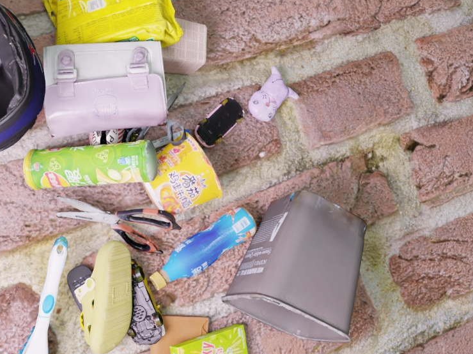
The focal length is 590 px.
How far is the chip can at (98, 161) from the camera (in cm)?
98.6
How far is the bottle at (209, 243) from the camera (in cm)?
107.6
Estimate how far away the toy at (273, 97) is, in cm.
116.9
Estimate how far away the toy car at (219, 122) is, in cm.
113.4
